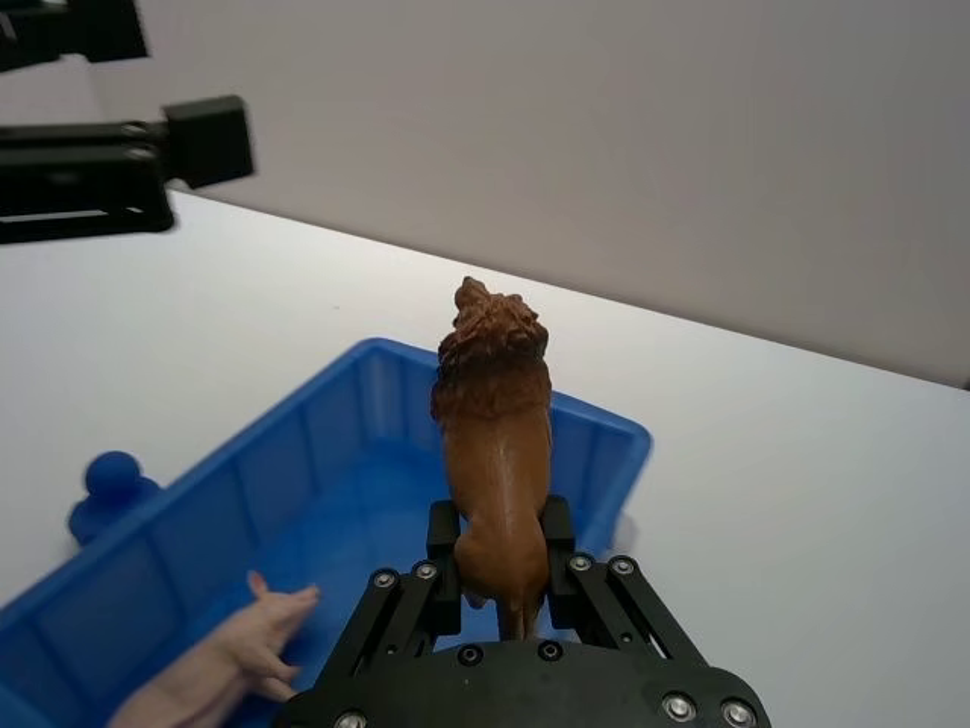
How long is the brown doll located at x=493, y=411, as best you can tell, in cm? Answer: 8.0 centimeters
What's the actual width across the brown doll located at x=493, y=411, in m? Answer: 0.029 meters
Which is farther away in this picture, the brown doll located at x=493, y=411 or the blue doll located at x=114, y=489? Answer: The blue doll
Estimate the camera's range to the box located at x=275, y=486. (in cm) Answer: 30.6 centimeters
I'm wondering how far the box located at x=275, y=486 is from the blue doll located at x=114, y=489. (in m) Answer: 0.085 meters
